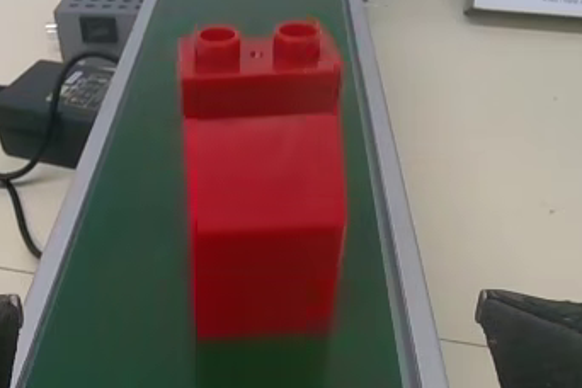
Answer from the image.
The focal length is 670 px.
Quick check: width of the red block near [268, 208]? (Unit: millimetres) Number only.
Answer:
32
